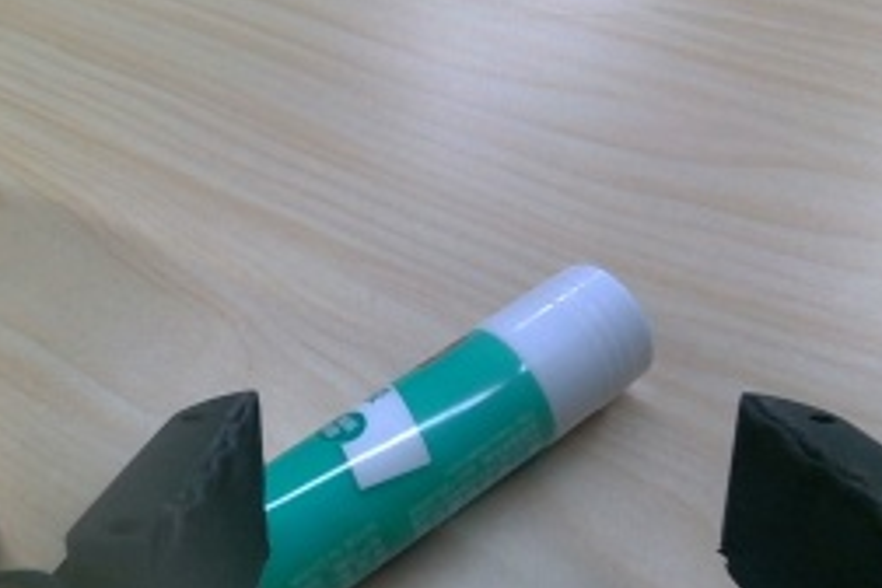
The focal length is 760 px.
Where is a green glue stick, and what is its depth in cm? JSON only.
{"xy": [397, 463], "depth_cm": 12.3}
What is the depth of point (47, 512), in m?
0.148
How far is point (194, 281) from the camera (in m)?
0.181
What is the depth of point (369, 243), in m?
0.186
